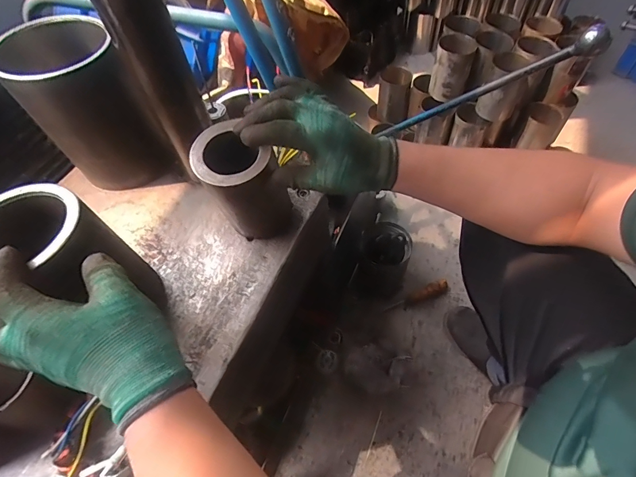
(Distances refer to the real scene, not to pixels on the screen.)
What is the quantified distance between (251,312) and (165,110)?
0.272 meters

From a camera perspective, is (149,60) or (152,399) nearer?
(152,399)

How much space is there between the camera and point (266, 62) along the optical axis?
1.989 ft

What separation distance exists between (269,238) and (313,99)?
0.200m

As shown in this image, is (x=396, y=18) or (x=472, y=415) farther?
(x=396, y=18)

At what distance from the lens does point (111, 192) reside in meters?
0.579

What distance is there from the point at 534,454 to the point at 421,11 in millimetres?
1559

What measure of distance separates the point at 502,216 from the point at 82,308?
0.404 m

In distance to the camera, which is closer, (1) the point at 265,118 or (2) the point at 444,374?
(1) the point at 265,118

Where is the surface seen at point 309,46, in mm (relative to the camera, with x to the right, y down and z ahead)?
(-19, -565, 1086)

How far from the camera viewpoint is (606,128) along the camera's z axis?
1.212 metres

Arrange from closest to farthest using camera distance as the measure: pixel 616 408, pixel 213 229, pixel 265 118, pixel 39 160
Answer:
pixel 616 408 < pixel 265 118 < pixel 213 229 < pixel 39 160

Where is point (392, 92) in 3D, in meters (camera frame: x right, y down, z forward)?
(0.217, -0.418, 1.026)

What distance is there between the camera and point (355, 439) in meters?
0.758

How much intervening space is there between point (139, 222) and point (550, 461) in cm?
55.2

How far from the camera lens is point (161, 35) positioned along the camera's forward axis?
41.4 centimetres

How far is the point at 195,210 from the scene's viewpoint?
1.814 feet

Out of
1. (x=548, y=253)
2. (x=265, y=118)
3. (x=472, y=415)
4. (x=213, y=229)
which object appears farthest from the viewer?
(x=472, y=415)

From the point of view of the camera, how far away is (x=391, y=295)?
906mm

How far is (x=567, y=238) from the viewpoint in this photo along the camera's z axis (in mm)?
385

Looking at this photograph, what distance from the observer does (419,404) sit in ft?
2.514

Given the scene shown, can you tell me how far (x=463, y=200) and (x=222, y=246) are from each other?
12.49 inches

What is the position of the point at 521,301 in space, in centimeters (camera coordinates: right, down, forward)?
(27.3, 8.4, 46.3)
